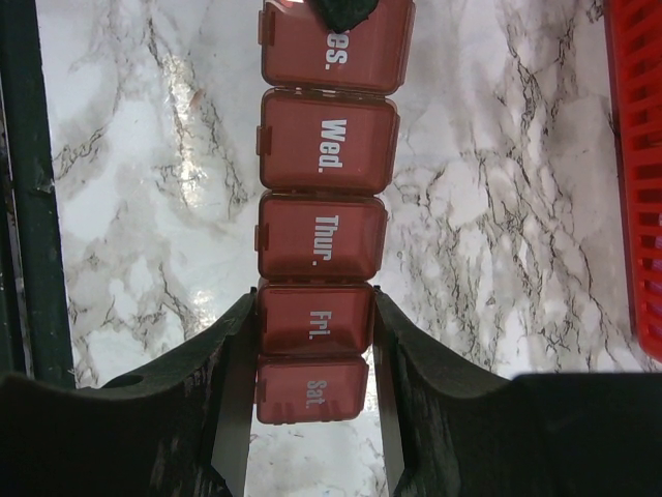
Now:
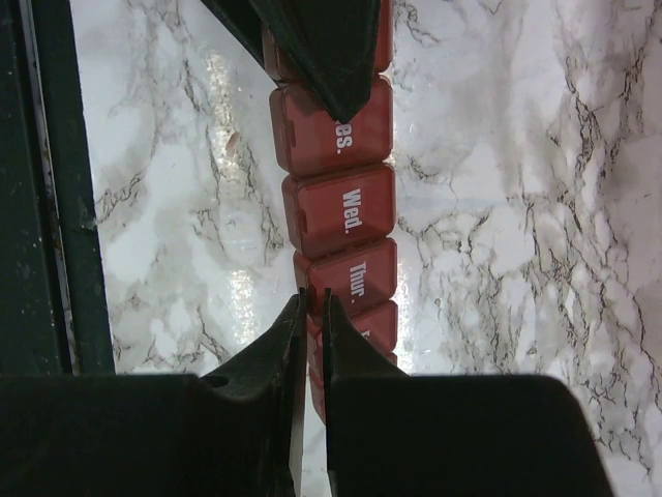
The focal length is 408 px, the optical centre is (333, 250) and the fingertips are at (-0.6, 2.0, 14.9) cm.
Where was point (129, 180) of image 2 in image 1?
[90, 136]
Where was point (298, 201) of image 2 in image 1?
[266, 113]
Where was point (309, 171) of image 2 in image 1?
[288, 82]
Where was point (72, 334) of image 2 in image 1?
[24, 304]
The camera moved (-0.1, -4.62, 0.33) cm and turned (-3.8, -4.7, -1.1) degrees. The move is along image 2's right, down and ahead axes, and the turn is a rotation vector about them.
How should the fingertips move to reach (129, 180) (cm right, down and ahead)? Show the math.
Match in image 1: (90, 136)
Lens distortion: small
Corrected for the turn = (90, 136) rotated by (3.8, 4.7, 1.1) degrees = (131, 108)
Shift in y = 108 - 180 = -72 px
Pixels from centre = 108 - 250 = -142 px
Depth = (focal length · move down - pixels from centre · move ahead) / shift = (408 · (-4.62) - (-142) · 0.33) / (-72) = (-1884.96 - (-46.86)) / (-72) = -1838.1 / (-72) = 25.5 cm
Right of the camera = (x - centre x) · depth / focal length = (129 - 333) · 25.5 / 408 = -12.8 cm
Down from the camera = (y - centre y) · depth / focal length = (180 - 250) · 25.5 / 408 = -4.4 cm
From the fingertips = (right, down, depth) - fingertips = (-12.8, -4.4, 25.5) - (-0.6, 2.0, 14.9) = (-12.2, -6.4, 10.6) cm
Is that point where the fingertips would close? no
